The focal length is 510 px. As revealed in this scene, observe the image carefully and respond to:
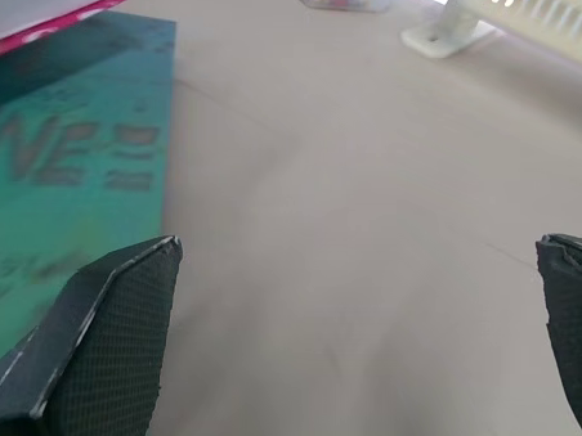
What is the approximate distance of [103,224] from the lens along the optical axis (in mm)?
159

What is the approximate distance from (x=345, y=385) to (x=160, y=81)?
155mm

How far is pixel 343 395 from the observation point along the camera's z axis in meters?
0.171

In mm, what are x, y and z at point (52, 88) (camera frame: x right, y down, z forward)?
(-98, -54, 209)

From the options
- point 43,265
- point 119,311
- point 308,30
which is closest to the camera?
point 119,311

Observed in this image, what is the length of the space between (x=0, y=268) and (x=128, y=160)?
63 millimetres

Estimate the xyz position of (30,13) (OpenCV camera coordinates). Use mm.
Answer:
(-105, -82, 203)

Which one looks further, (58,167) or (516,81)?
(516,81)

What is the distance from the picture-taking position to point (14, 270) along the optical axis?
138mm

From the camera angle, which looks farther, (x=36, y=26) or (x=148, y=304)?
(x=36, y=26)

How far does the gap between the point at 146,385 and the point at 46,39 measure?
0.690 feet

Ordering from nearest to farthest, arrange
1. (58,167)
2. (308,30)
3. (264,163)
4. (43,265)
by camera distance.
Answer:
(43,265), (58,167), (264,163), (308,30)

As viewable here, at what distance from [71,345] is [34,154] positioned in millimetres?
135

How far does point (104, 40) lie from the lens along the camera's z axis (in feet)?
0.818

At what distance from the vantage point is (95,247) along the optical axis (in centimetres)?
15.1

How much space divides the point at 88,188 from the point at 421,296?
13.7 centimetres

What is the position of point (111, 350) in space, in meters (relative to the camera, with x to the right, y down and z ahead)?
(-0.024, 0.018, 0.070)

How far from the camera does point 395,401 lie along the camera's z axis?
17.4 cm

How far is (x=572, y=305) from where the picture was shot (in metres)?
0.084

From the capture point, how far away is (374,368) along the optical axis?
0.182 m

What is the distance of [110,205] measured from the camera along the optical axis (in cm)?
16.7

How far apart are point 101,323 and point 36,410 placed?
14 millimetres
